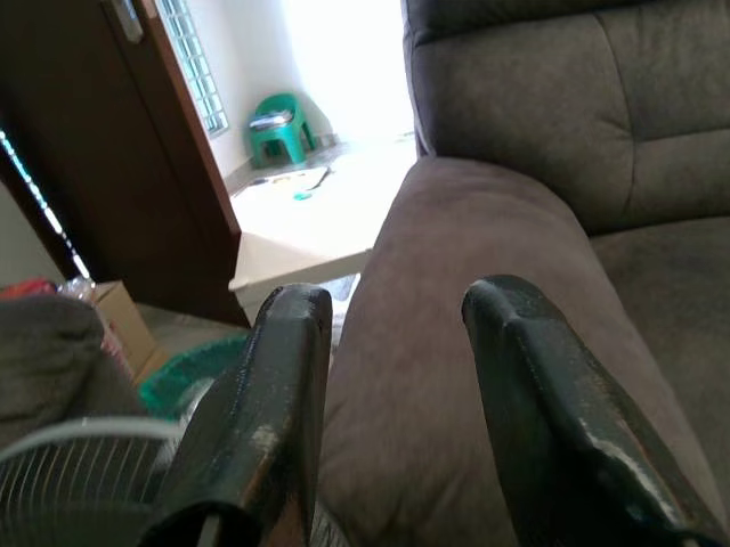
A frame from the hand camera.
Which has the larger distance to the camera, pixel (592,318) or pixel (532,144)? -> My answer is pixel (532,144).
What is the true 3D distance from pixel (562,351) to pixel (660,37)? -> Close to 75.4 cm.
What is the Euclidean distance between pixel (532,207) and pixel (532,144)? -> ~14.3 cm
What's the z-distance of pixel (660,37) from the camera? -> I'd say 62.5 cm.
What's the front-to-back distance from pixel (562,351) to pixel (532,207), relative to the camera? -> Something like 50.3 cm.
Checking: how far is pixel (663,71) from my camera right now? -> Estimated at 62.5 cm.
